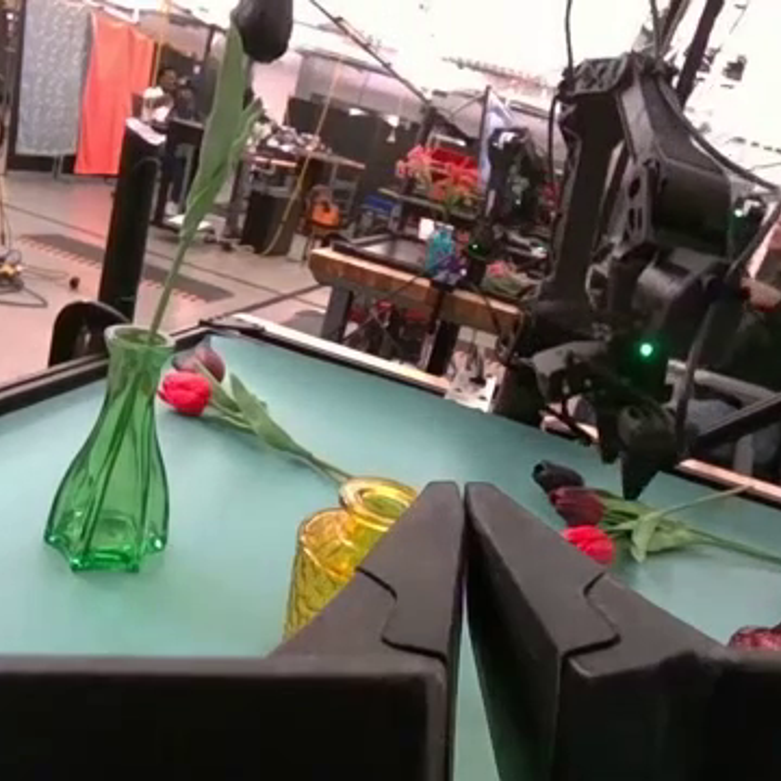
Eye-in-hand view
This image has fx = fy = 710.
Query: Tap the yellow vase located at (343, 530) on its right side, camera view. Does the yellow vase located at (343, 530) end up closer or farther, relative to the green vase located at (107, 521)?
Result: closer
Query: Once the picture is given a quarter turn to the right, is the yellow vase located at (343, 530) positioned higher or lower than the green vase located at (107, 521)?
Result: lower
